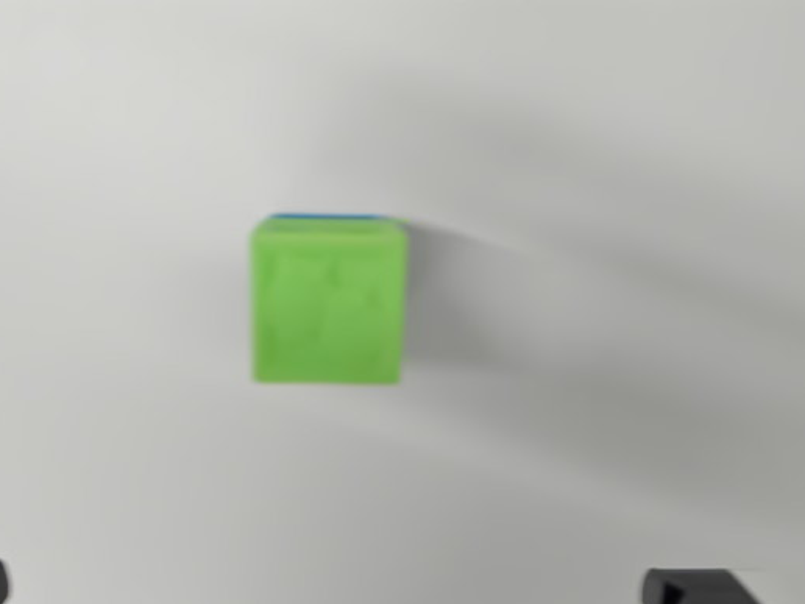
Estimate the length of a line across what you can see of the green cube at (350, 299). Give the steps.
Real span ~ 5.2 cm
Edges: (254, 298), (403, 300)
Span in the image = sqrt((403 - 254)**2 + (300 - 298)**2) = 149 px
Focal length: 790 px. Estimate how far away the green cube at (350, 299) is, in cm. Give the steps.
Depth = focal length * real span / span in the image = 790 * 5.2 / 149 = 27.6 cm
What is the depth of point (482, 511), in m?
0.411
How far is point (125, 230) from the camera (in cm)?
37.1
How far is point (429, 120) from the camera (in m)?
0.356
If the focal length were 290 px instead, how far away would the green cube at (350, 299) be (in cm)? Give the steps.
Depth = focal length * real span / span in the image = 290 * 5.2 / 149 = 10.1 cm
